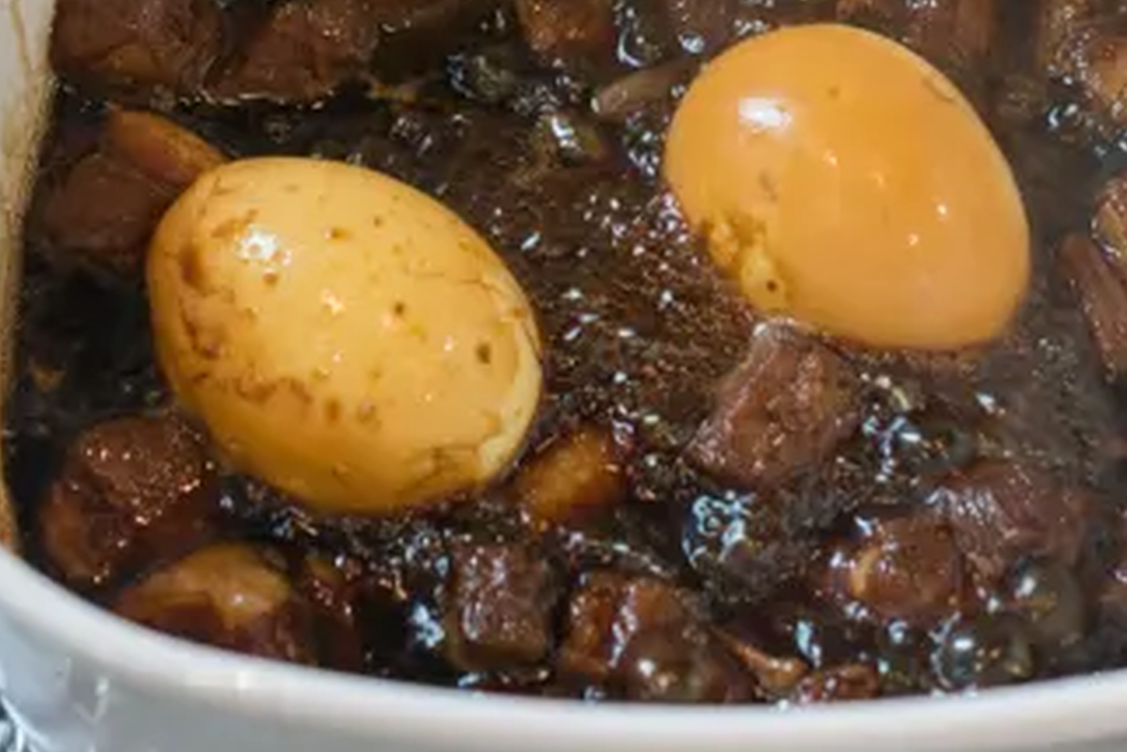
How wide is the boiled egg at [341, 334], for grasping purposes?
1) 2.7 cm
2) 6.7 cm
3) 1.7 cm
4) 4.3 cm
4
What's the distance from my viewpoint to the boiled egg at [341, 334]?
1) 92.8 cm
2) 181.1 cm
3) 24.4 cm
4) 47.6 cm
4
